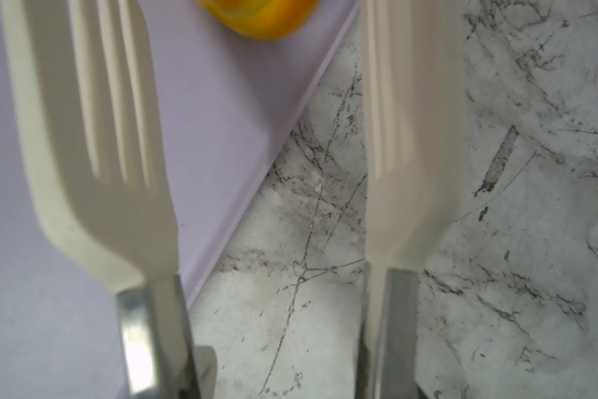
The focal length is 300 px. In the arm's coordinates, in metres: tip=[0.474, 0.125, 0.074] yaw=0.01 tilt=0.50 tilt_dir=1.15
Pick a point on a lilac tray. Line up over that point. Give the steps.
Lilac tray: at (0, 369)
Where the gripper would land: (260, 293)
Offset right in the image ≈ -0.114 m
Offset up in the image ≈ -0.025 m
Image right, in the arm's axes = (cos(yaw), sin(yaw)) = (cos(0.01), sin(0.01)) = (1.000, 0.010)
Image up, in the arm's axes = (-sin(yaw), cos(yaw)) = (-0.010, 1.000)
Move = offset right * image right + offset up * image up = -0.114 * (1.000, 0.010) + (-0.025) * (-0.010, 1.000) = (-0.114, -0.026) m
Target = tip + move = (0.474, 0.125) + (-0.114, -0.026) = (0.360, 0.099) m
Length of the move = sqrt((-0.114)^2 + (-0.026)^2) = 0.117 m
Lined up to begin with (within 0.02 m)? 0.117 >= 0.02, so no
